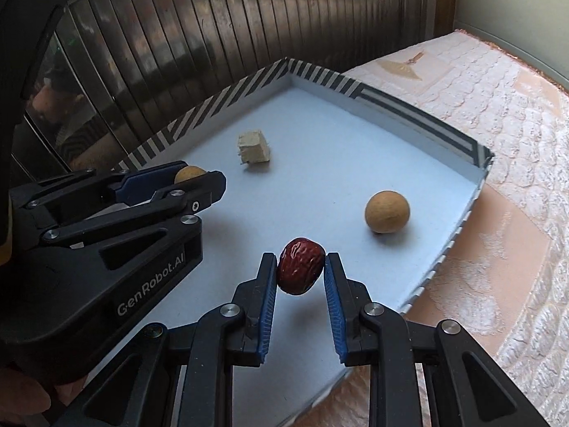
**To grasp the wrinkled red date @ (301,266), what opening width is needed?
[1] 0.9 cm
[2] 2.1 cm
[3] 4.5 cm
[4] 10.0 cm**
2

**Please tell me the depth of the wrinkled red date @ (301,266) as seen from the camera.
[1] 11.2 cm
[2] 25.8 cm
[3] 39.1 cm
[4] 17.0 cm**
1

